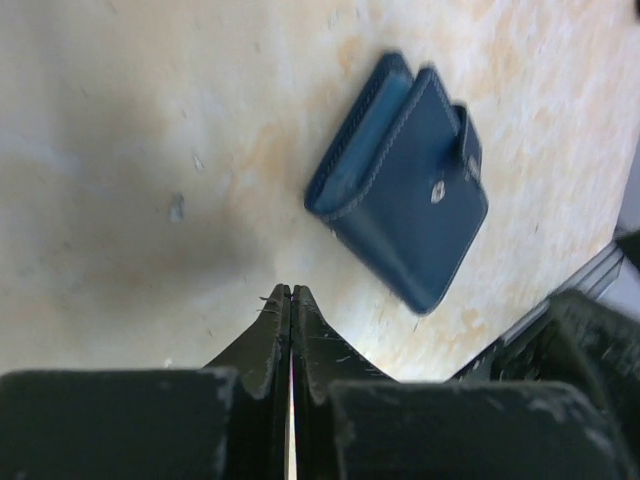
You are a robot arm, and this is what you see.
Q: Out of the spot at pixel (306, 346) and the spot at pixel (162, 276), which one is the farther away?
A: spot at pixel (162, 276)
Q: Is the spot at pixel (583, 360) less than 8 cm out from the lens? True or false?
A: false
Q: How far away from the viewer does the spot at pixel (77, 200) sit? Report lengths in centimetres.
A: 10.5
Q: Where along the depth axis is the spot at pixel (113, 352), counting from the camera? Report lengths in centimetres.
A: 12.3
